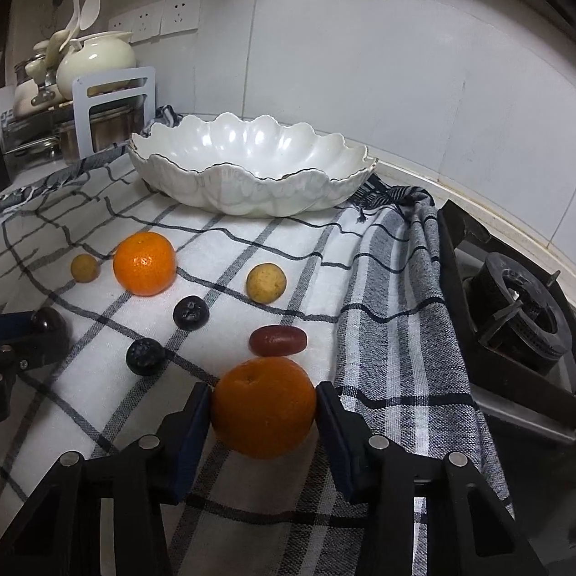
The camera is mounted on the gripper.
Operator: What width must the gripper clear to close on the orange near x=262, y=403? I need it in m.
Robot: roughly 0.041 m
